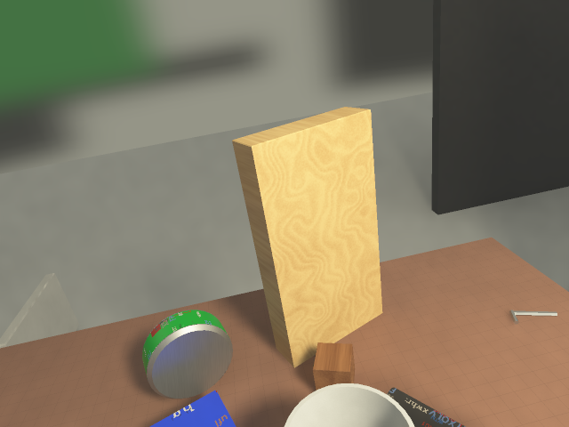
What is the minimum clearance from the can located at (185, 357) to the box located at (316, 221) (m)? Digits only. 0.048
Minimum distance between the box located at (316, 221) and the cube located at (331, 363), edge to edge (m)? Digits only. 0.017
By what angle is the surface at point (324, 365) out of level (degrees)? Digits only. 1
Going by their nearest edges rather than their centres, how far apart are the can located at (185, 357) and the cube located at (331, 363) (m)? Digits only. 0.086
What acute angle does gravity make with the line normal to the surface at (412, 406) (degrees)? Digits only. 0
